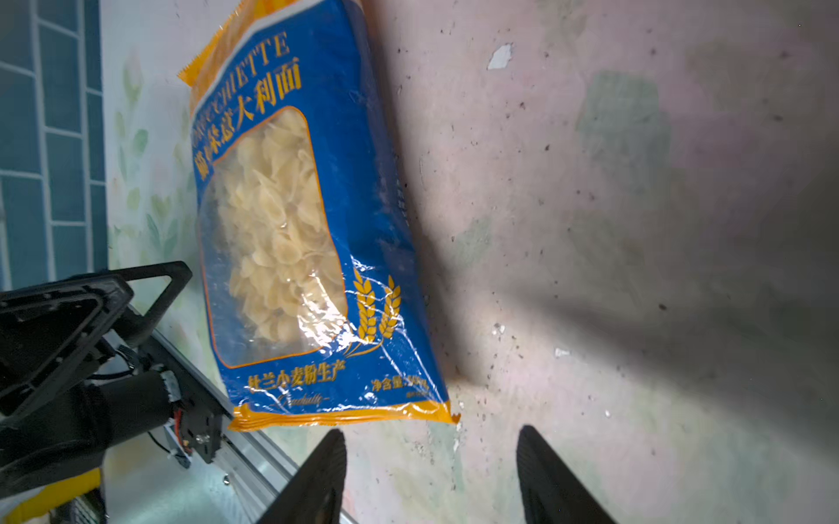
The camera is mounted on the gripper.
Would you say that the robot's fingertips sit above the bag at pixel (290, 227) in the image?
nope
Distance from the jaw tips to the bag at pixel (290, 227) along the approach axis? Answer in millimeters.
98
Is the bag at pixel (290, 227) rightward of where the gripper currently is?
nope
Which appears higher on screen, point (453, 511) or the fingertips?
the fingertips
